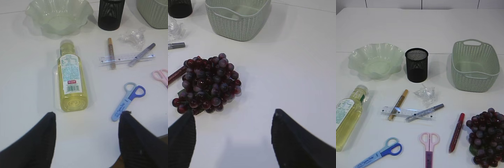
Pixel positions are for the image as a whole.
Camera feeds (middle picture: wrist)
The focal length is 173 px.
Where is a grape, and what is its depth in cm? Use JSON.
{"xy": [207, 84], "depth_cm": 34.3}
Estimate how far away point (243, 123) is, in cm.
34.7
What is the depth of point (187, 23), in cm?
54.6
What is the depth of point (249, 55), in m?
0.465
